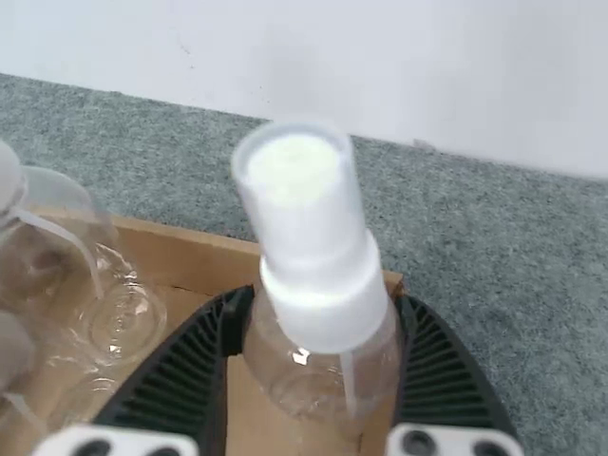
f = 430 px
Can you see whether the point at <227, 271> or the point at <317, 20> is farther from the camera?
the point at <317, 20>
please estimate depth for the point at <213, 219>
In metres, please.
0.225 m
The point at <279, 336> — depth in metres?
0.103 m
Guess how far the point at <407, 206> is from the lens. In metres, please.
0.228 m
